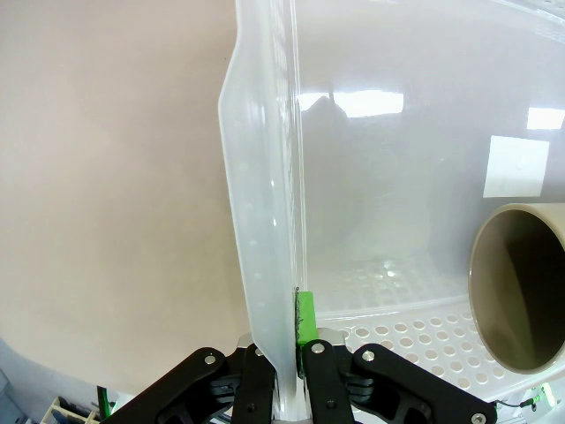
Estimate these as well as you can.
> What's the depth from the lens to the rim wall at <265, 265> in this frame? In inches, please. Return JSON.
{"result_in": 3}
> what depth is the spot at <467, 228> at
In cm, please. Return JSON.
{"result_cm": 19}
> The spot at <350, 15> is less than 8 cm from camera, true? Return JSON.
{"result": false}
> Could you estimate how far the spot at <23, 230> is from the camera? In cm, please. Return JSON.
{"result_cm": 22}
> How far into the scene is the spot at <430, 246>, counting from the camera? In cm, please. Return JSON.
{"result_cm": 19}
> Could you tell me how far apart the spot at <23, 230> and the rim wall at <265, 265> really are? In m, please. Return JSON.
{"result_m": 0.26}
